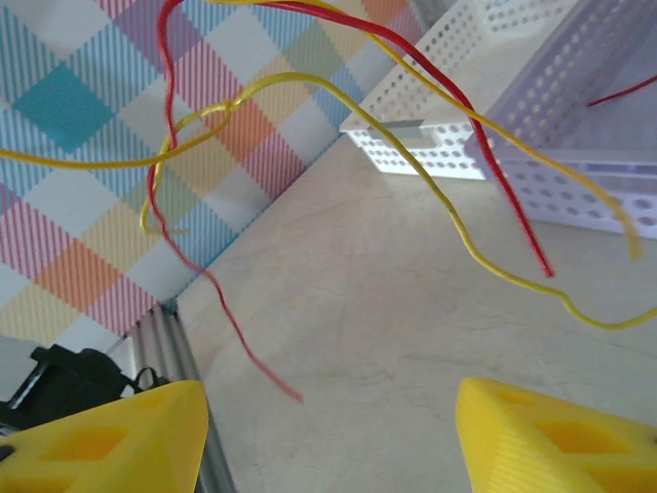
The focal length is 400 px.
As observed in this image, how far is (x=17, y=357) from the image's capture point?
316 millimetres

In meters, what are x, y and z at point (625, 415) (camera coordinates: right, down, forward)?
(0.155, 0.086, 0.205)

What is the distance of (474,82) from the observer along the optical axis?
53.1cm

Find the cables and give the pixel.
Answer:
[454,217]

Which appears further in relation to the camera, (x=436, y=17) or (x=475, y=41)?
(x=436, y=17)

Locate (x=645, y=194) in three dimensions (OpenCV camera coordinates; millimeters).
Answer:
(182, -30, 227)

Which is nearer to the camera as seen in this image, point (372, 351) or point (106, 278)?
point (372, 351)

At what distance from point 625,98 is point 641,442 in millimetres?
394

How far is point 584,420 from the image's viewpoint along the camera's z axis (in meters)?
0.070

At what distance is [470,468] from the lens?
8.6 centimetres

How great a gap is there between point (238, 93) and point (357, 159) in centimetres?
22.9

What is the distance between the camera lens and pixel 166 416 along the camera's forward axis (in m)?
0.074

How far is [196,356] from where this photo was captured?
1.616 ft

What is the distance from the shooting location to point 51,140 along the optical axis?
0.555 meters

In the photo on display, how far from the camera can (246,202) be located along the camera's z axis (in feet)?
2.323

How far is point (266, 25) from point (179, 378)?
54.2cm

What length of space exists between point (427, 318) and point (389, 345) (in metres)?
0.038

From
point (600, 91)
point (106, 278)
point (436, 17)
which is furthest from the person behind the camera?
point (436, 17)
